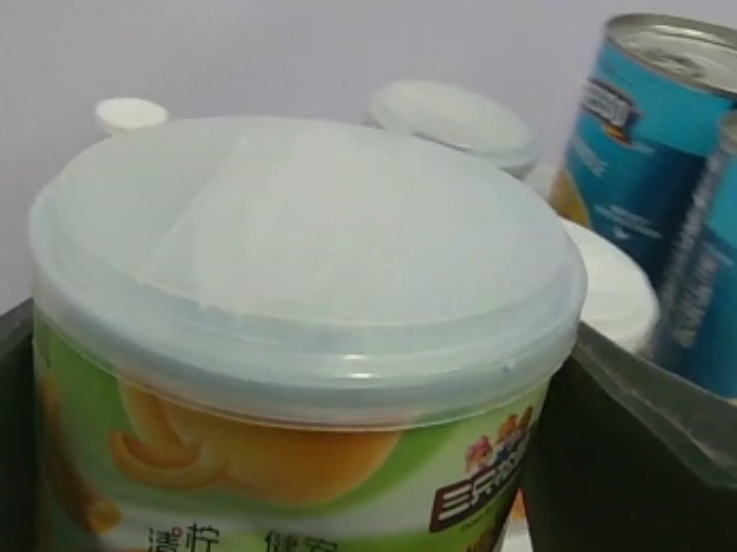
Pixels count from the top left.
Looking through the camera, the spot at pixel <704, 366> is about 24.5 centimetres away.
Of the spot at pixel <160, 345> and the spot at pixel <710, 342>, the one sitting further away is the spot at pixel <710, 342>.
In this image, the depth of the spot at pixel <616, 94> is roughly 31.5 centimetres.
